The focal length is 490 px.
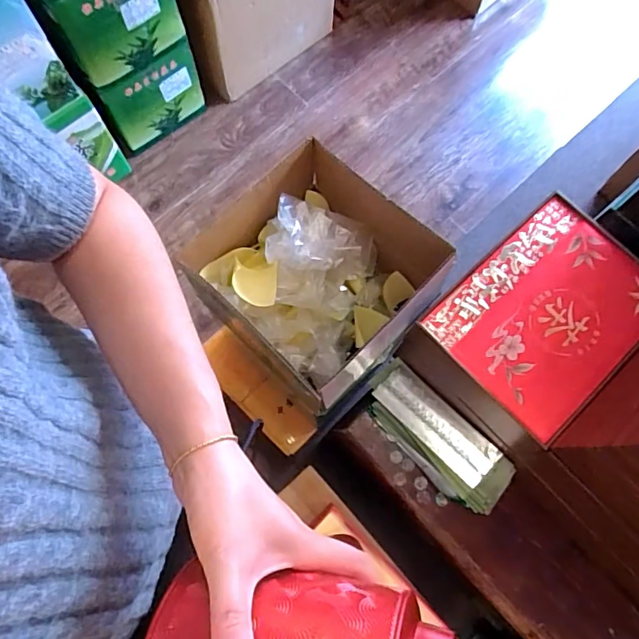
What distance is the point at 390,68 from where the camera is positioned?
1.71 metres

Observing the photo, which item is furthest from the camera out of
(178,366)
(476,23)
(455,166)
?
(476,23)

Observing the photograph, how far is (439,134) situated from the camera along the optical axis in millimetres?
1649

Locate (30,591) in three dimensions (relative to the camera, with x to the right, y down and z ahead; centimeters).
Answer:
(-13.4, 12.6, 22.7)

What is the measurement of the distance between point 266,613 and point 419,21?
6.763 feet

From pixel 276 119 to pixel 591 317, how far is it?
47.11 inches

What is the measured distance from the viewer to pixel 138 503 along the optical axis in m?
0.33

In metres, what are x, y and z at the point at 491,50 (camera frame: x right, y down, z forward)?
(0.654, -1.020, 1.860)

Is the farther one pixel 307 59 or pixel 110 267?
pixel 307 59

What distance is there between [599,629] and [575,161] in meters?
1.47

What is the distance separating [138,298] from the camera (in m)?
0.32

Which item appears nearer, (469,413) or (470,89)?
(469,413)

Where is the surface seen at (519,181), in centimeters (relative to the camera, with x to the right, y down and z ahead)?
(67.1, -46.4, 164.8)

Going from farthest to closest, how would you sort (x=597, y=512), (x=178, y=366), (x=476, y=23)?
(x=476, y=23) → (x=597, y=512) → (x=178, y=366)

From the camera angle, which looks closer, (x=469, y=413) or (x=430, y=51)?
(x=469, y=413)

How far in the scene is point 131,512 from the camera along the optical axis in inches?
12.49

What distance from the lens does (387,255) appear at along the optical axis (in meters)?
0.82

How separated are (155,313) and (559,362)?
0.61 m

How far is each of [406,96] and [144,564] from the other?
5.571ft

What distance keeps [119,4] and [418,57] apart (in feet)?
3.38

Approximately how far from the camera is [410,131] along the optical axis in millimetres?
1648

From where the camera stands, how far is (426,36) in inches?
70.69

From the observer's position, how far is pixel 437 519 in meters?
0.86
